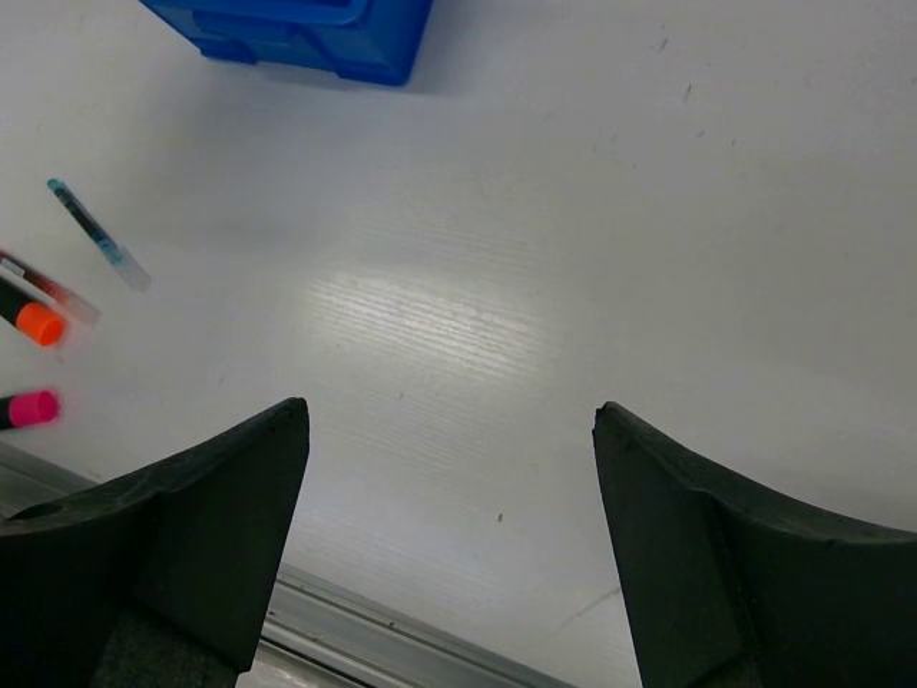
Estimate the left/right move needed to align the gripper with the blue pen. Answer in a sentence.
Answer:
Measured left/right from the fingertips, the blue pen sits 306 mm left.
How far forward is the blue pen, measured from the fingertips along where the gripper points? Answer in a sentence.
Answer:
Moving straight along its axis, the tool tip reaches the level of the blue pen after 281 mm.
